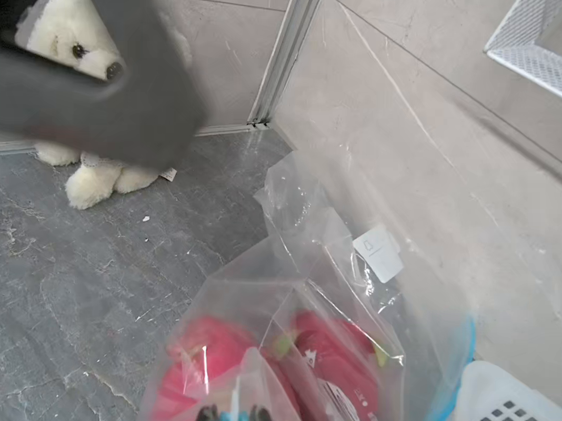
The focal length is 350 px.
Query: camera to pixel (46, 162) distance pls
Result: ~43.4 cm.
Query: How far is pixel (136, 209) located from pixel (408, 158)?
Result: ~40.0 cm.
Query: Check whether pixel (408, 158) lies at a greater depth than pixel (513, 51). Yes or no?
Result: Yes.
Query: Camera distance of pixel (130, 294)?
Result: ~36.2 cm.
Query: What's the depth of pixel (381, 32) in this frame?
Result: ~56.4 cm.
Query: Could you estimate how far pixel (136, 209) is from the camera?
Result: ~44.0 cm.
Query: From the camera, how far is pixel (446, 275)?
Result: ~53.8 cm.
